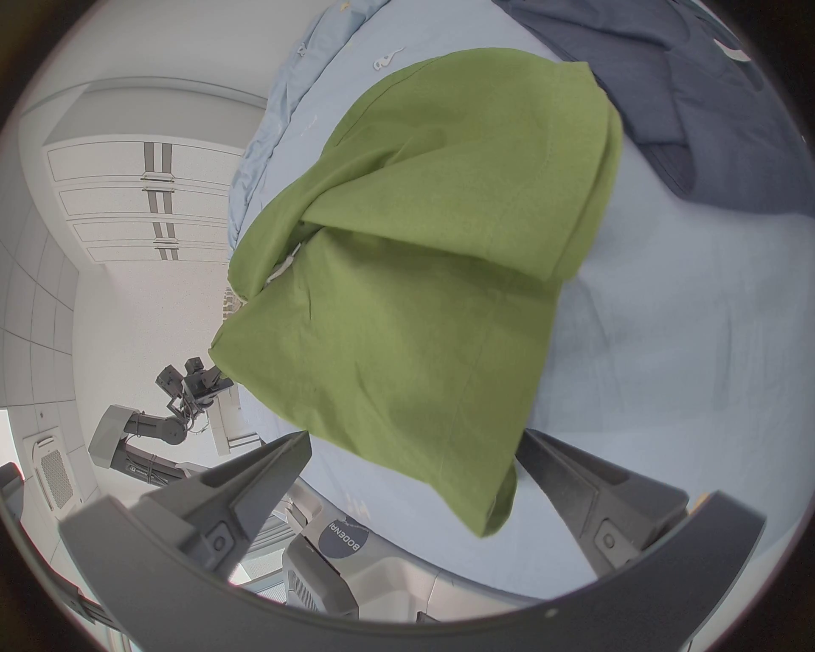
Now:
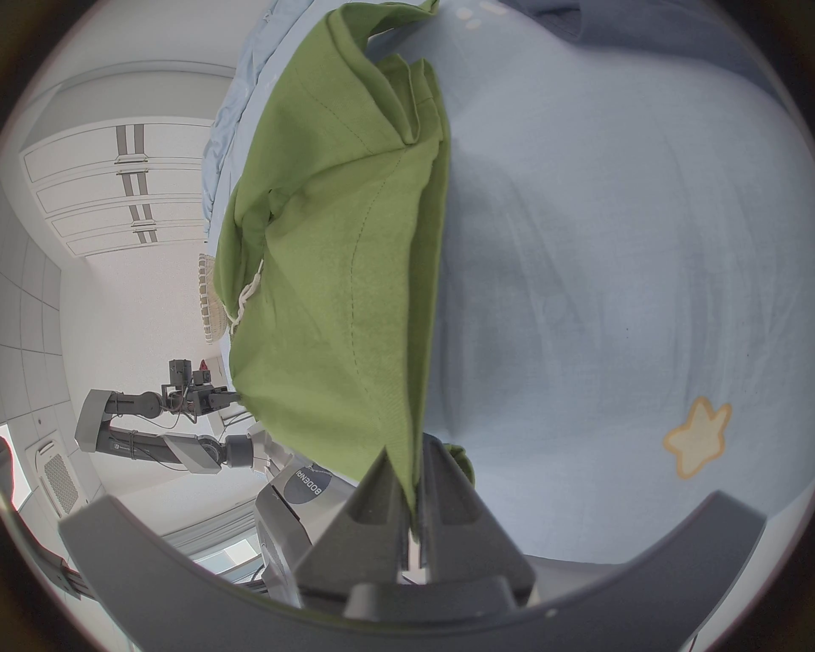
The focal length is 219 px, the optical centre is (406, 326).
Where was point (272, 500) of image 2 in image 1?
[306, 552]
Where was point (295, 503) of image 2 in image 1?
[333, 557]
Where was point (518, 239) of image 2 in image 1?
[597, 391]
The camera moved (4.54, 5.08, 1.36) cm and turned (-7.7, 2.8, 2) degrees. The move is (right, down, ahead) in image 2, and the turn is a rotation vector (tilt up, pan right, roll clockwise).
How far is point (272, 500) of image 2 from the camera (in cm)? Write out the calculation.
Same point in image 1: (306, 552)
Lens distortion: too large to triangulate
Estimated depth ≈ 22.4 cm
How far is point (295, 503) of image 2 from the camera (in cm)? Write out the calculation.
Same point in image 1: (333, 557)
Lens distortion: too large to triangulate
Estimated depth ≈ 21.5 cm
